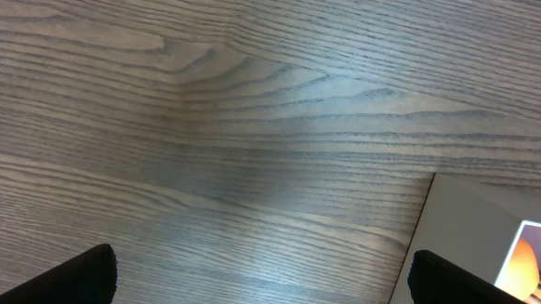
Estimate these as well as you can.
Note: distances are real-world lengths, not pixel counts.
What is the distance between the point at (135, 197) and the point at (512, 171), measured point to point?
0.327 m
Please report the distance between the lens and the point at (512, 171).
0.259 m
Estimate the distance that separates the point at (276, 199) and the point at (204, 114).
0.094 m
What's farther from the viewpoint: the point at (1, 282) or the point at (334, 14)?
the point at (1, 282)
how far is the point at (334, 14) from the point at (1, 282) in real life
0.383 m
